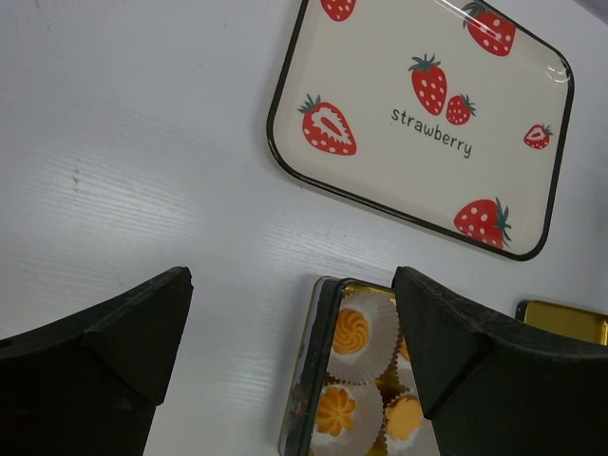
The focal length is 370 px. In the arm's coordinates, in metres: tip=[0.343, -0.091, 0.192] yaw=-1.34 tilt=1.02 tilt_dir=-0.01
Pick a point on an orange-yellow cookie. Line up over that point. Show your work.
Orange-yellow cookie: pixel (336, 406)
Spot straight below the gripper: (224, 269)
Error right in the image: about 0.101 m
Error up in the image: about -0.124 m
Image right, in the arm's axes = (cos(yaw), sin(yaw)) = (cos(-1.34), sin(-1.34)) = (0.229, -0.973)
Image up, in the arm's axes = (-sin(yaw), cos(yaw)) = (0.973, 0.229)
Move = error right * image right + error up * image up = 0.101 * (0.229, -0.973) + (-0.124) * (0.973, 0.229) = (-0.098, -0.127) m
Target = tip + move = (0.343, -0.091) + (-0.098, -0.127) = (0.245, -0.218) m
Length of the move = sqrt((-0.098)^2 + (-0.127)^2) = 0.160 m
Already lined up (within 0.02 m)? 0.160 >= 0.02, so no
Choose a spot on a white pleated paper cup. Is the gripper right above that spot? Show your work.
White pleated paper cup: pixel (357, 368)
Spot straight below the gripper: (224, 269)
Error right in the image: about 0.120 m
Error up in the image: about -0.092 m
Image right, in the arm's axes = (cos(yaw), sin(yaw)) = (cos(-1.34), sin(-1.34)) = (0.229, -0.973)
Image up, in the arm's axes = (-sin(yaw), cos(yaw)) = (0.973, 0.229)
Move = error right * image right + error up * image up = 0.120 * (0.229, -0.973) + (-0.092) * (0.973, 0.229) = (-0.062, -0.138) m
Target = tip + move = (0.343, -0.091) + (-0.062, -0.138) = (0.281, -0.229) m
Length of the move = sqrt((-0.062)^2 + (-0.138)^2) = 0.151 m
Lined up (within 0.02 m)? 0.151 >= 0.02, so no
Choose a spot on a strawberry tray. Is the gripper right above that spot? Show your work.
Strawberry tray: pixel (423, 109)
Spot straight below the gripper: (224, 269)
Error right in the image: about 0.204 m
Error up in the image: about 0.167 m
Image right, in the arm's axes = (cos(yaw), sin(yaw)) = (cos(-1.34), sin(-1.34)) = (0.229, -0.973)
Image up, in the arm's axes = (-sin(yaw), cos(yaw)) = (0.973, 0.229)
Move = error right * image right + error up * image up = 0.204 * (0.229, -0.973) + 0.167 * (0.973, 0.229) = (0.209, -0.160) m
Target = tip + move = (0.343, -0.091) + (0.209, -0.160) = (0.552, -0.251) m
Length of the move = sqrt(0.209^2 + (-0.160)^2) = 0.263 m
Lined up (within 0.02 m)? 0.263 >= 0.02, so no
